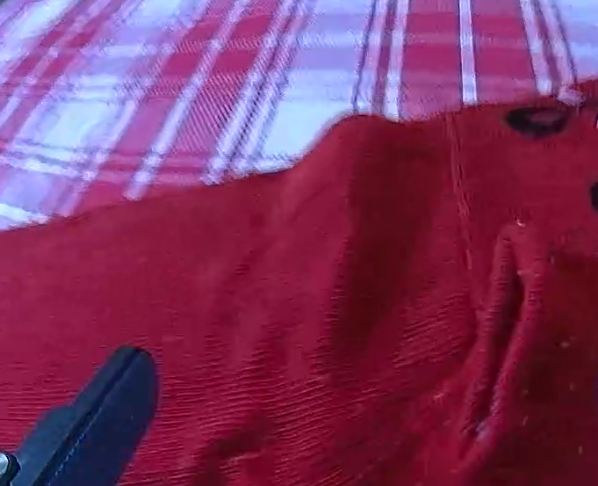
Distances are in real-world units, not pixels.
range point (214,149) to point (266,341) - 0.115 m
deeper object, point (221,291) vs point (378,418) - Point (221,291)
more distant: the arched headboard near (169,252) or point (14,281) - Arched headboard not visible
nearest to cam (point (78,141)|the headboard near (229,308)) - No headboard in this image
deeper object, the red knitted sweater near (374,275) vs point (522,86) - Point (522,86)
